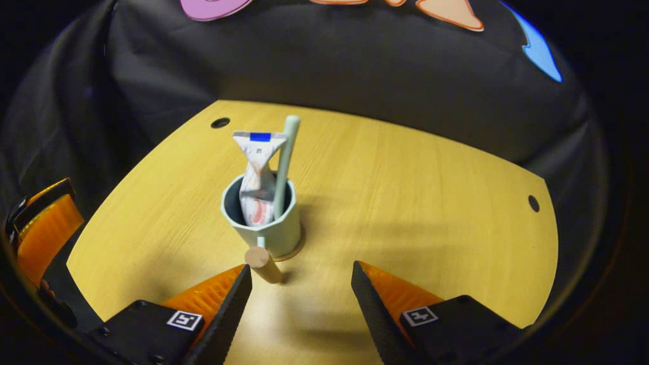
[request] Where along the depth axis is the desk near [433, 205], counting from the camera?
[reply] 13.0 inches
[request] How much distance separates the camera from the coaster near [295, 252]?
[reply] 10.5 inches
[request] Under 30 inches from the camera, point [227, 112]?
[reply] yes
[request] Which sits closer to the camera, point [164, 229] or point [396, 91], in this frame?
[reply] point [164, 229]
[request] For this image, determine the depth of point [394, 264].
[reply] 10.2 inches
